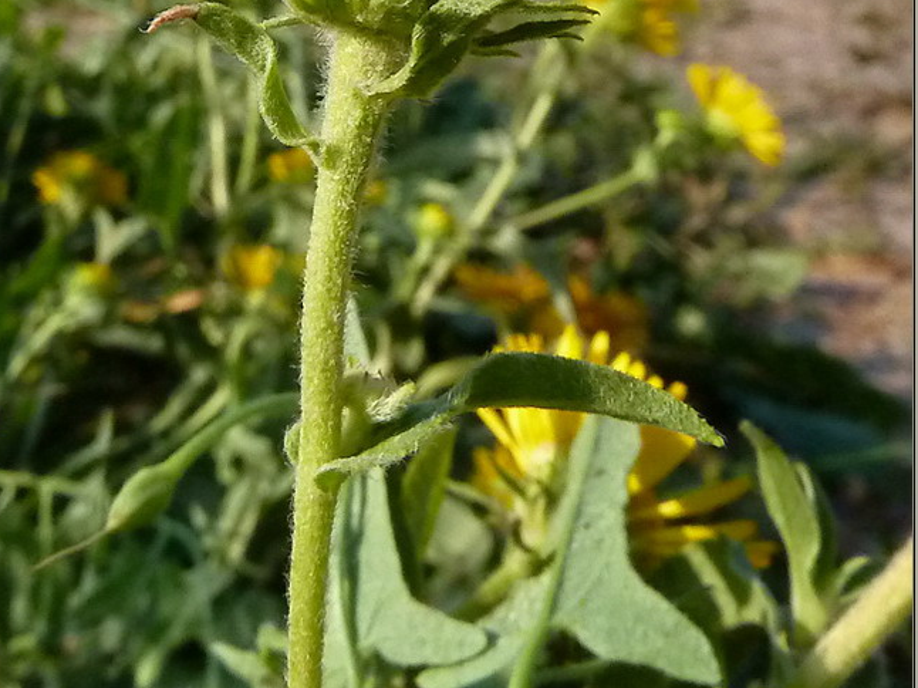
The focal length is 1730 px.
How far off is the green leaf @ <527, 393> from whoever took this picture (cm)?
roughly 17.6 centimetres
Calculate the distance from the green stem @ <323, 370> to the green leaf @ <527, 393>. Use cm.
roughly 2.2 centimetres
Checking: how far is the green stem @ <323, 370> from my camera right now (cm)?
roughly 18.1 centimetres
